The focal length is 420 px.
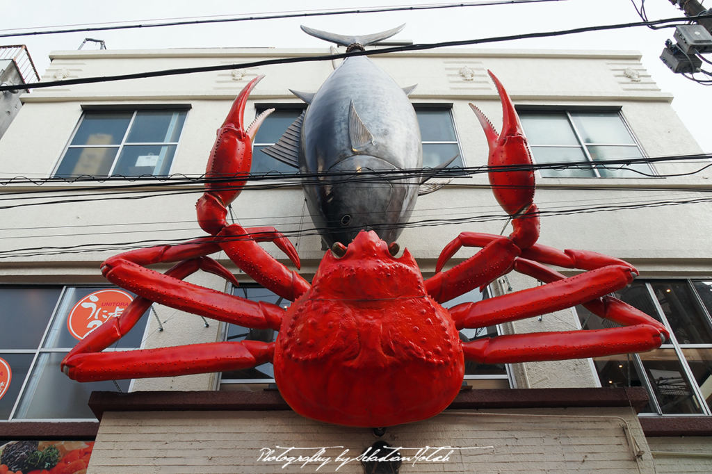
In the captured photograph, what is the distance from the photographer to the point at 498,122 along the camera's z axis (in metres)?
8.46

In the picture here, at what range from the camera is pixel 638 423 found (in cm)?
393

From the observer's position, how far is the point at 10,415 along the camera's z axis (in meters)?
5.23

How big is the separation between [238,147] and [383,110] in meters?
1.98

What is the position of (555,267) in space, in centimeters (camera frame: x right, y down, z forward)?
(304, 46, 643)

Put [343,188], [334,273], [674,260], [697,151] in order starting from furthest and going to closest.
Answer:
[697,151]
[674,260]
[343,188]
[334,273]

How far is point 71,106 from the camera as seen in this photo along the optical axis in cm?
888

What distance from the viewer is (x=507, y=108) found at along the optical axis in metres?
4.35

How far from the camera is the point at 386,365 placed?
3.15 metres

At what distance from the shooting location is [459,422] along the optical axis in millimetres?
3984

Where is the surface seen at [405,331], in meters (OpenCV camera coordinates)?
(0.39, 0.74, 3.28)

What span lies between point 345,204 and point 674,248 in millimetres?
5399

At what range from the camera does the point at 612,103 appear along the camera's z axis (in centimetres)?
887

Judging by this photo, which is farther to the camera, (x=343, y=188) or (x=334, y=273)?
(x=343, y=188)

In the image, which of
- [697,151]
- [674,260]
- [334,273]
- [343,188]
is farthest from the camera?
[697,151]

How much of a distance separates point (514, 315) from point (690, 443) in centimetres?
285

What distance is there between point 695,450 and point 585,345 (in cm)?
244

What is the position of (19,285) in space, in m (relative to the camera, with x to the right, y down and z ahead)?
(-5.04, 0.72, 6.34)

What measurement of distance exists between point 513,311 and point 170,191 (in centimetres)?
618

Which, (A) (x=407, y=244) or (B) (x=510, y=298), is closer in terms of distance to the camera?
(B) (x=510, y=298)

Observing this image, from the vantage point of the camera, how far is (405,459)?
12.4 ft

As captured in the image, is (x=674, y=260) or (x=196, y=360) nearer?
(x=196, y=360)

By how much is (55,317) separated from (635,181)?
952 centimetres
